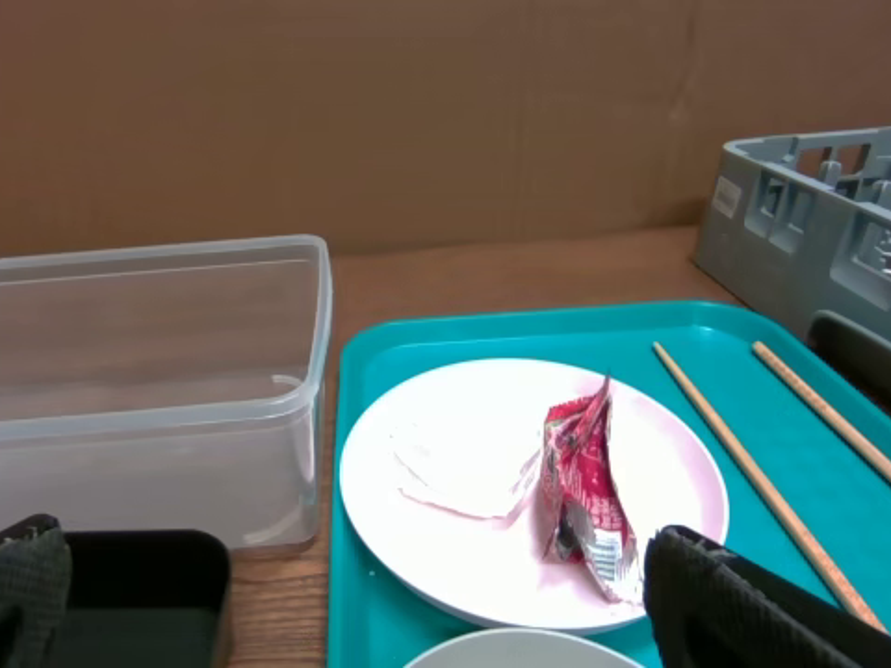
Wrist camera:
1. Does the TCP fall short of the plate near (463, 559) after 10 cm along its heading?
Yes
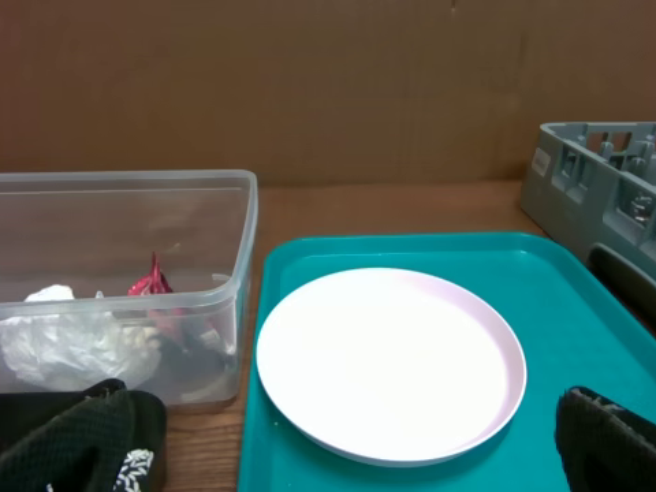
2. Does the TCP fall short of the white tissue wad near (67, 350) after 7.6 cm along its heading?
Yes
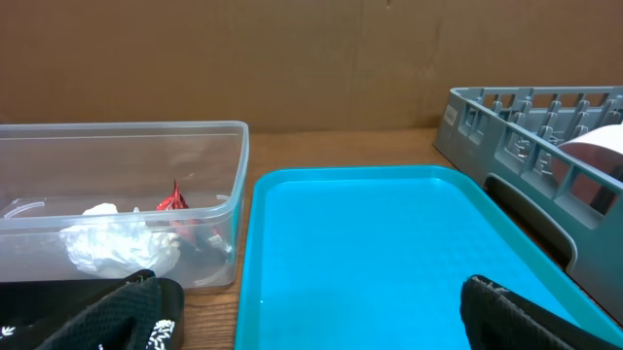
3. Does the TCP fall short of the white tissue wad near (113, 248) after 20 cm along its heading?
No
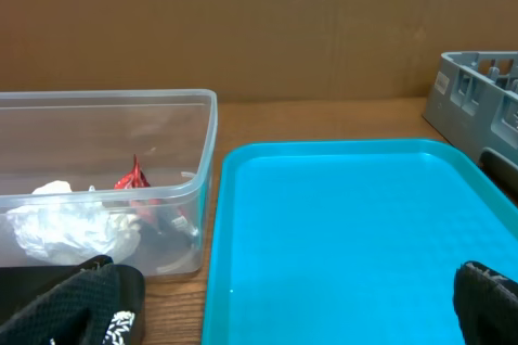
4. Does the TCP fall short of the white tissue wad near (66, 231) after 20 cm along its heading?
No
